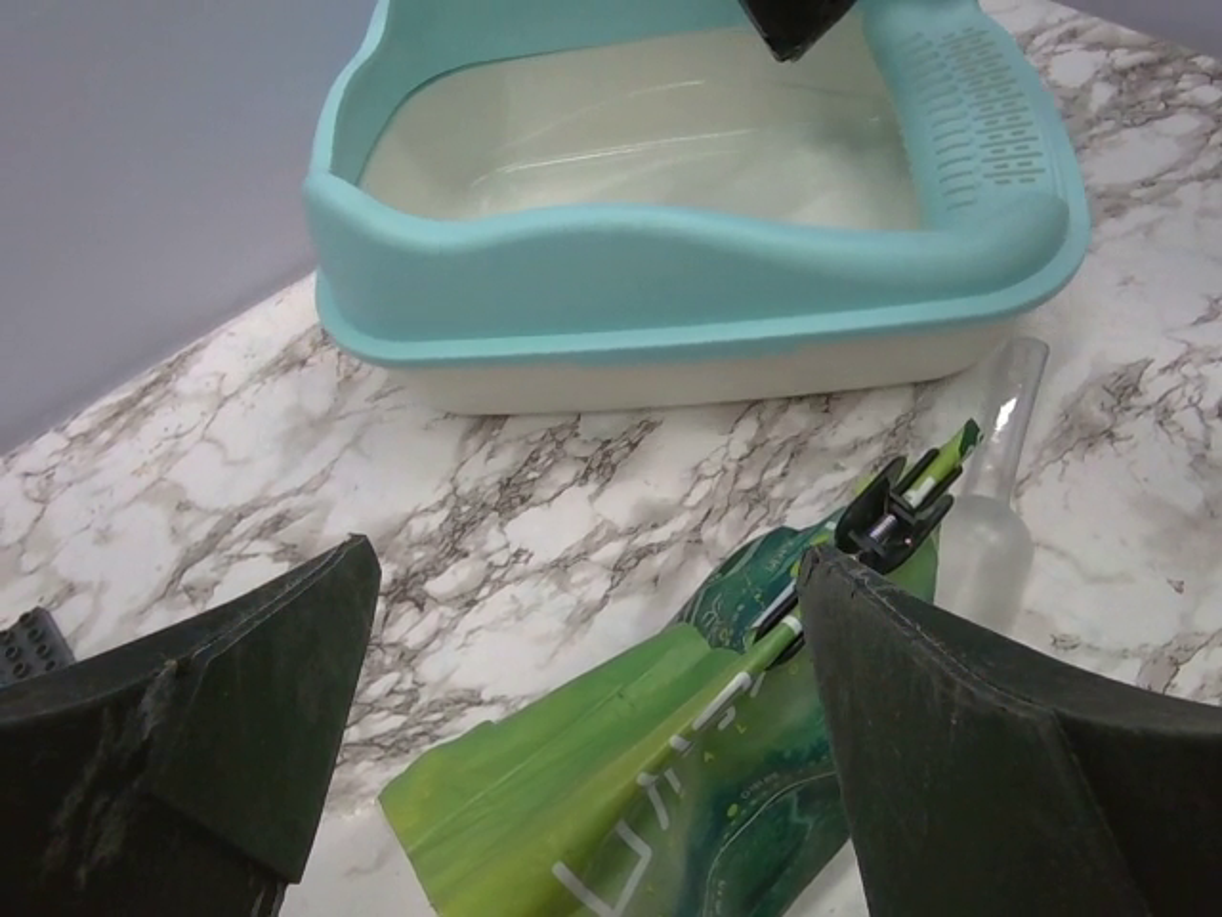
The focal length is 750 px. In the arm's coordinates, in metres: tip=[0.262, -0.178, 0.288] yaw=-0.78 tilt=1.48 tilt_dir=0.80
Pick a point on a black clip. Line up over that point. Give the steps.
Black clip: pixel (898, 516)
Going straight down, the gripper lands at: (656, 732)
Offset right in the image ≈ 0.081 m
Offset up in the image ≈ 0.049 m
Image right, in the arm's axes = (cos(yaw), sin(yaw)) = (cos(-0.78), sin(-0.78)) = (0.711, -0.703)
Image up, in the arm's axes = (-sin(yaw), cos(yaw)) = (0.703, 0.711)
Move = offset right · image right + offset up · image up = 0.081 · (0.711, -0.703) + 0.049 · (0.703, 0.711) = (0.092, -0.022) m
Goal = tip + move = (0.262, -0.178) + (0.092, -0.022) = (0.354, -0.200) m
Length of the move = √(0.092² + (-0.022)²) = 0.095 m
Lined up already (within 0.02 m)? 0.095 ≥ 0.02, so no
